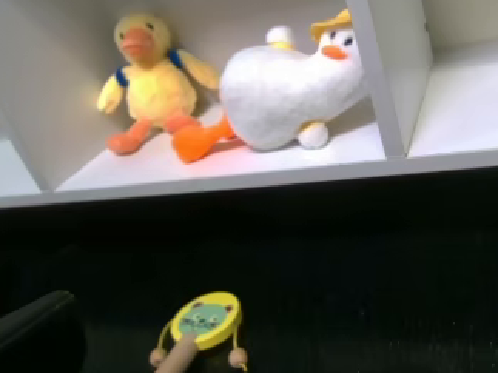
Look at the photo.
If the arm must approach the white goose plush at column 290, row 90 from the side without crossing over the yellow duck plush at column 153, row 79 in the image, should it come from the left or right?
right

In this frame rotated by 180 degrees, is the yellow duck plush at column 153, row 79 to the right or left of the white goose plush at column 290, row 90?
right

